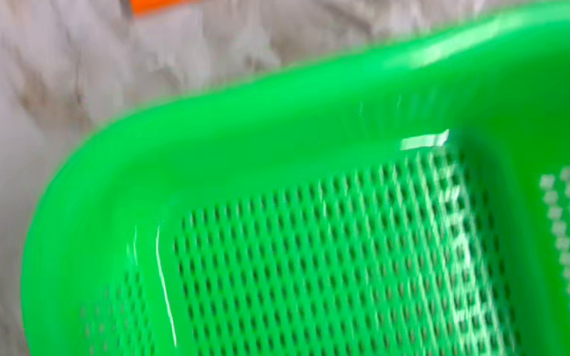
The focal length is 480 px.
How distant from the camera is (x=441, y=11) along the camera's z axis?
0.913 feet

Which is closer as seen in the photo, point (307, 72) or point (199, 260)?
point (307, 72)

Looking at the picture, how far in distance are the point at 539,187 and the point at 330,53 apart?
116mm

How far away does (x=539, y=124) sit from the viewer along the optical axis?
253mm

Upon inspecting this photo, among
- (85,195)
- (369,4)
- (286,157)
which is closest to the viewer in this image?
(85,195)

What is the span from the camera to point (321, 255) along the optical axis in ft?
0.90

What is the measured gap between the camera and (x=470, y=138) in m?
0.28

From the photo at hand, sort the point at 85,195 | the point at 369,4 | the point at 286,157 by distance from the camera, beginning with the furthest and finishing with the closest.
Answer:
the point at 369,4, the point at 286,157, the point at 85,195

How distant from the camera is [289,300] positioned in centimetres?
27.3

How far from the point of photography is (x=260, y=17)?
0.27m

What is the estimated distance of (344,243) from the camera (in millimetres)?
274

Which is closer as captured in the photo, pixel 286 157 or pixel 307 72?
pixel 307 72

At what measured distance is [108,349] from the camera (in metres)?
0.20

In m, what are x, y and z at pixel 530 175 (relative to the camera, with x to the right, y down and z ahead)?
(0.114, -0.003, 0.267)

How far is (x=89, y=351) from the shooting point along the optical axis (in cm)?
18.1

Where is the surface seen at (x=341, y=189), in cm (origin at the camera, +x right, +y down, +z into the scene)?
(2.7, 0.5, 27.2)

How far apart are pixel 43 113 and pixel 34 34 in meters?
0.04

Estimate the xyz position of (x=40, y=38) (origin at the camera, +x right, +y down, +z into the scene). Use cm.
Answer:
(-14.1, -7.5, 24.9)

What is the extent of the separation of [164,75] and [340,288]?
0.478ft

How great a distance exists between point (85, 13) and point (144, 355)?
0.583 feet

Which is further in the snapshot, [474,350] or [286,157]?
[474,350]

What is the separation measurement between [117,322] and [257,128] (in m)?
0.11

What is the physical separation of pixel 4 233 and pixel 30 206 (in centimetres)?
2.2
